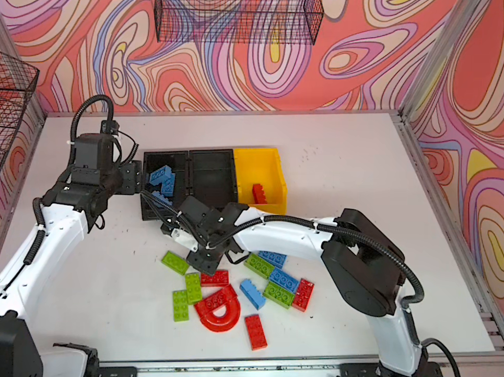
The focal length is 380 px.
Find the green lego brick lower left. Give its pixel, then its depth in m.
(180, 296), 0.857 m
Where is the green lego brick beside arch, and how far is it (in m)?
(194, 280), 0.868 m
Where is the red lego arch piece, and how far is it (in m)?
(226, 296), 0.848 m
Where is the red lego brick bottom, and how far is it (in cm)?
(257, 341), 79.7 cm
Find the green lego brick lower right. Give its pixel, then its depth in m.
(277, 294), 0.851 m
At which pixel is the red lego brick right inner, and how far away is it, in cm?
(304, 289), 86.2 cm
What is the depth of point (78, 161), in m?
0.634
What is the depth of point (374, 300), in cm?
50.6
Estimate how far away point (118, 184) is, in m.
0.731
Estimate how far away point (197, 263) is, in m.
0.814
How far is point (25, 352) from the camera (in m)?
0.417
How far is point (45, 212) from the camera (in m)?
0.548
